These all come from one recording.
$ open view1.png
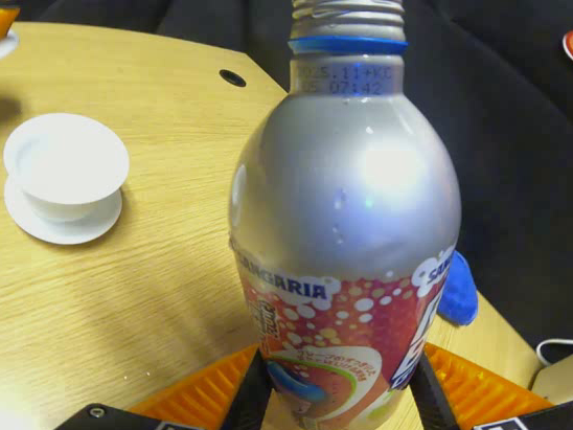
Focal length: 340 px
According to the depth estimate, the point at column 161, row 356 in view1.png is eight inches from the camera.
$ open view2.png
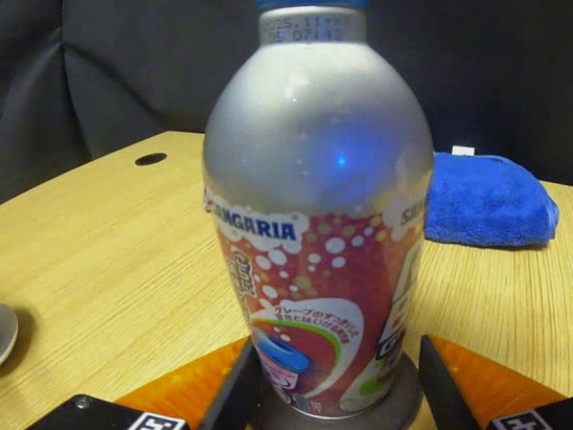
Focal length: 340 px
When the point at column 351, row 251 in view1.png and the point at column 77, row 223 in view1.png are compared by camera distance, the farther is the point at column 77, row 223 in view1.png.
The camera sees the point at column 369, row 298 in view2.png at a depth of four inches.
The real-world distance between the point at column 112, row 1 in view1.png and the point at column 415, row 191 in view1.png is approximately thirty-two inches.
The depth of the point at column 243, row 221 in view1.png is three inches.
